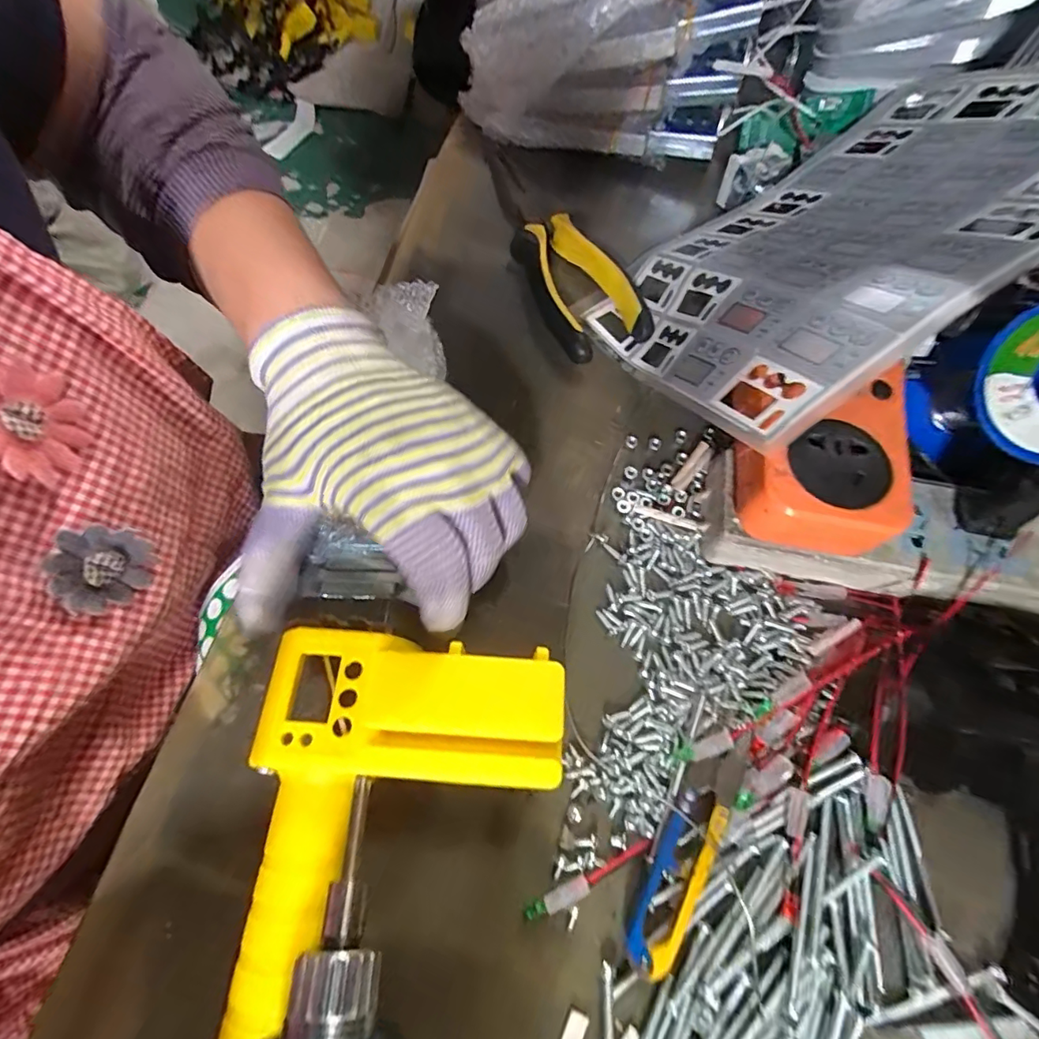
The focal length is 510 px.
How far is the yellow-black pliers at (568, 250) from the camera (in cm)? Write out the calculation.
Edges: (499, 146), (629, 338)
True span across the view ~ 15.0 cm
Span in the image = sqrt((629 - 499)**2 + (338 - 146)**2) = 232 px
Distance from the camera = focal length * true span / span in the image = 510 * 15.0 / 232 = 33.0 cm
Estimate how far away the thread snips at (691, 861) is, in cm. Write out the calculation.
Edges: (740, 742), (642, 979)
True span across the view ~ 10.5 cm
Span in the image = sqrt((740 - 642)**2 + (979 - 742)**2) = 256 px
Distance from the camera = focal length * true span / span in the image = 510 * 10.5 / 256 = 20.9 cm
